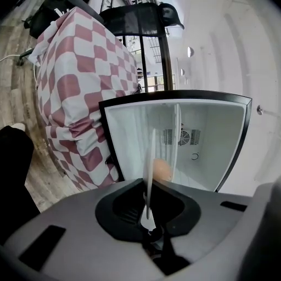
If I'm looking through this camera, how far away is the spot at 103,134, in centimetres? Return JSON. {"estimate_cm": 30.0}
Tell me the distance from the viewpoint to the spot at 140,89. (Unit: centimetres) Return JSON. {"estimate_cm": 61.8}
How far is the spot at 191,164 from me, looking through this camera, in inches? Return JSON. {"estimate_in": 16.8}
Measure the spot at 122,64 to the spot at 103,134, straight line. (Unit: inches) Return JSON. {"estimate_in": 16.8}
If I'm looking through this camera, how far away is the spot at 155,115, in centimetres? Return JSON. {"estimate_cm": 40.0}
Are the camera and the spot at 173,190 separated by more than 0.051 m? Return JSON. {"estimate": true}
